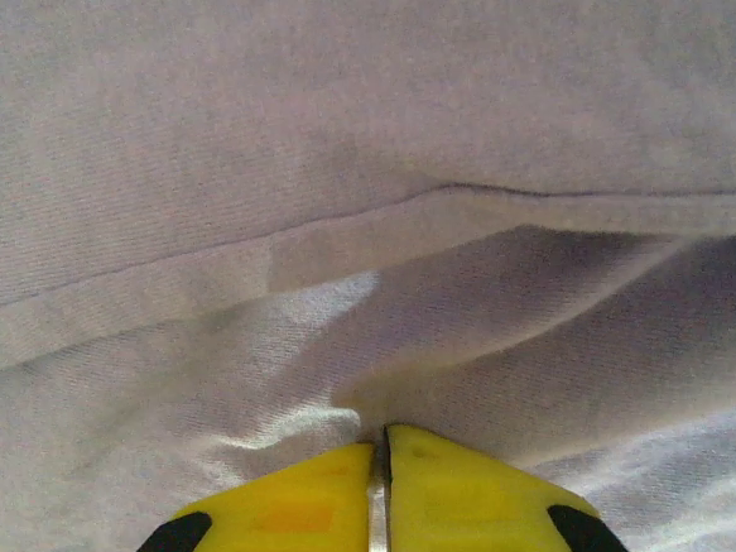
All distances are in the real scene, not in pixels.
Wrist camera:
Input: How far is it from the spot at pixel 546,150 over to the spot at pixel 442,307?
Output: 0.029 meters
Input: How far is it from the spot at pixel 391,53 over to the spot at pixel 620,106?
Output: 0.031 meters
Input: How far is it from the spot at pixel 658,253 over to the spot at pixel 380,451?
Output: 0.056 meters
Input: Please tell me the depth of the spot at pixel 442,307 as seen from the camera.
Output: 0.081 meters
